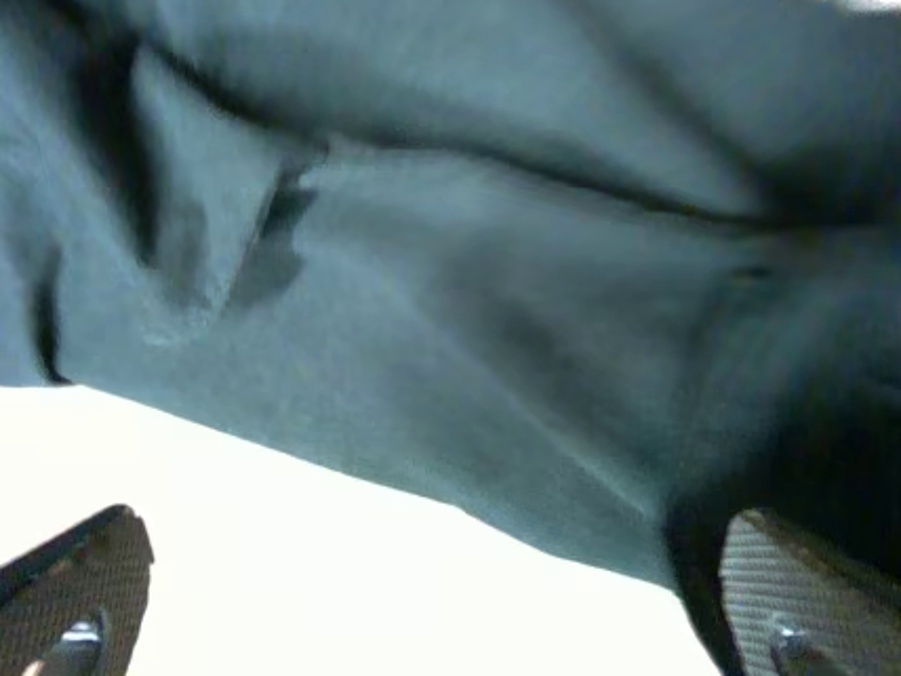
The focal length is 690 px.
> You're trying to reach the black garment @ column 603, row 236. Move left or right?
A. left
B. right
B. right
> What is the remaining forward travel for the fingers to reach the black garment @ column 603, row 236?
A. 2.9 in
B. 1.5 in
A. 2.9 in
